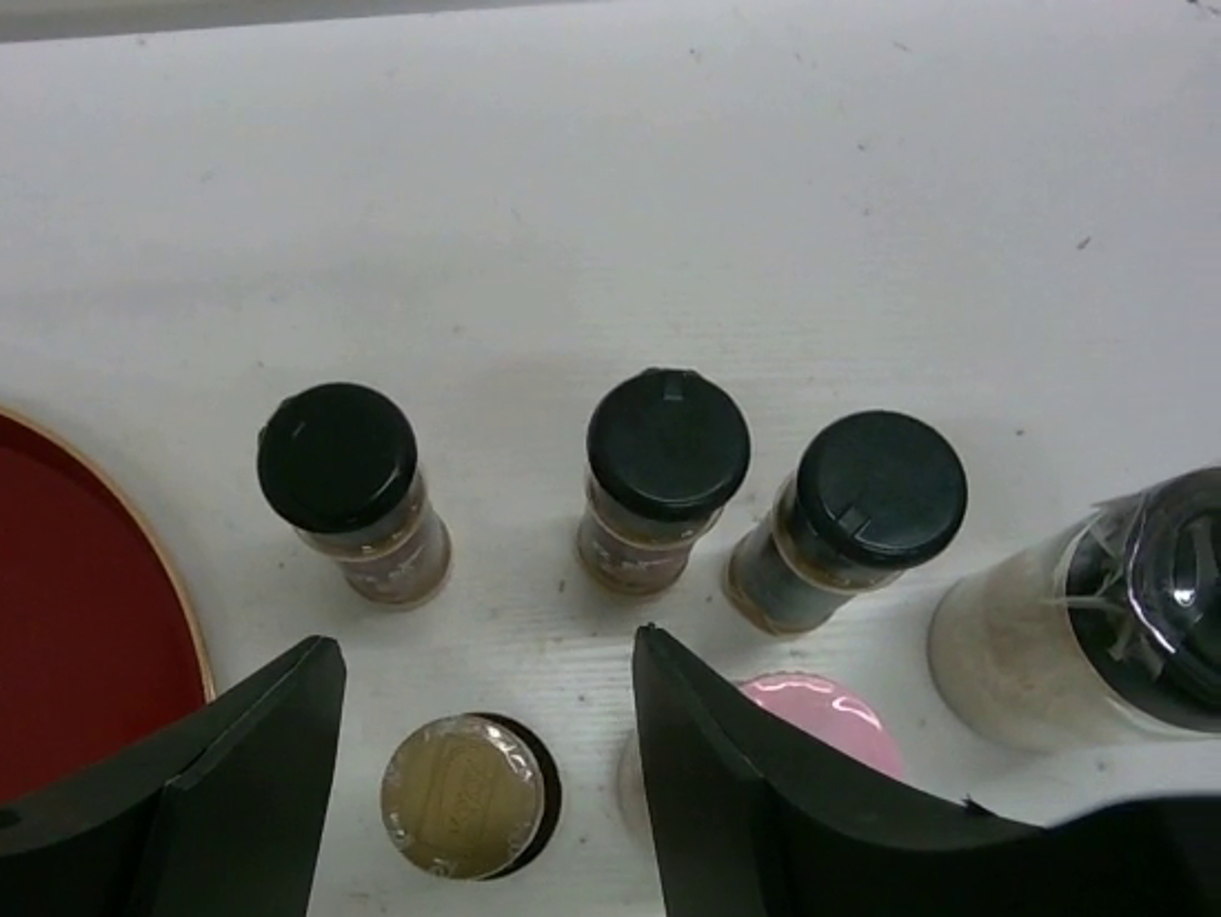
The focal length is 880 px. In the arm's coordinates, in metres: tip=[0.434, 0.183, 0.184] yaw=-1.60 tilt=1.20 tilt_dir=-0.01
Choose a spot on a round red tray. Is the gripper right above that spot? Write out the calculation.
Round red tray: pixel (1, 633)
Where the gripper would land: (526, 747)
Gap right in the picture ≈ -0.190 m
Gap up in the picture ≈ 0.041 m
Picture right, in the arm's axes = (cos(yaw), sin(yaw)) = (cos(-1.60), sin(-1.60)) = (-0.029, -1.000)
Picture up, in the arm's axes = (-sin(yaw), cos(yaw)) = (1.000, -0.029)
Move = gap right · picture right + gap up · picture up = -0.190 · (-0.029, -1.000) + 0.041 · (1.000, -0.029) = (0.047, 0.189) m
Target = tip + move = (0.434, 0.183) + (0.047, 0.189) = (0.481, 0.372) m
Distance to move = √(0.047² + 0.189²) = 0.195 m
Lined up (within 0.02 m)? 0.195 ≥ 0.02, so no
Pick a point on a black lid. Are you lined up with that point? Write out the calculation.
Black lid: pixel (671, 449)
Where the gripper would land: (526, 747)
Gap right in the picture ≈ 0.042 m
Gap up in the picture ≈ 0.061 m
Picture right, in the arm's axes = (cos(yaw), sin(yaw)) = (cos(-1.60), sin(-1.60)) = (-0.029, -1.000)
Picture up, in the arm's axes = (-sin(yaw), cos(yaw)) = (1.000, -0.029)
Move = gap right · picture right + gap up · picture up = 0.042 · (-0.029, -1.000) + 0.061 · (1.000, -0.029) = (0.060, -0.044) m
Target = tip + move = (0.434, 0.183) + (0.060, -0.044) = (0.494, 0.139) m
Distance to move = √(0.060² + (-0.044)²) = 0.074 m
Lined up (within 0.02 m)? 0.074 ≥ 0.02, so no
